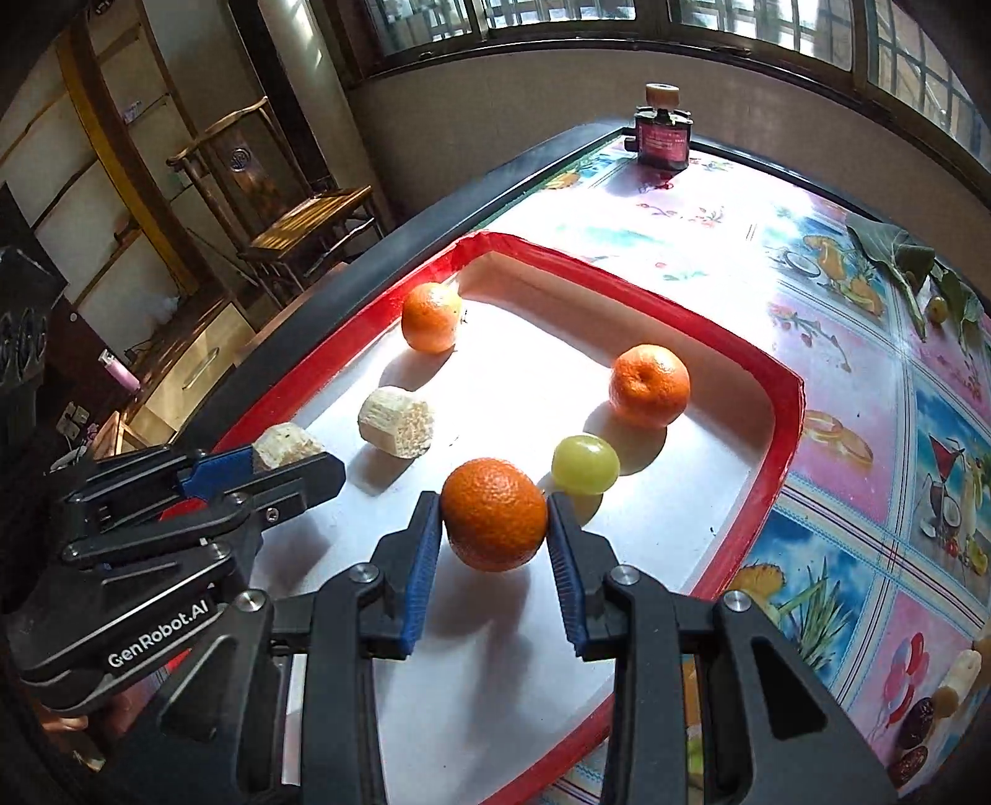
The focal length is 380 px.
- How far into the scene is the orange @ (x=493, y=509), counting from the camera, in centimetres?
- about 10.5 centimetres
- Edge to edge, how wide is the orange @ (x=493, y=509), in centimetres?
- about 3.0 centimetres
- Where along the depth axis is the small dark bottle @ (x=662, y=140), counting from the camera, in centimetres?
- about 27.7 centimetres
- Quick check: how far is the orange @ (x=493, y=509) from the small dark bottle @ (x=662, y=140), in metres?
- about 0.376 metres
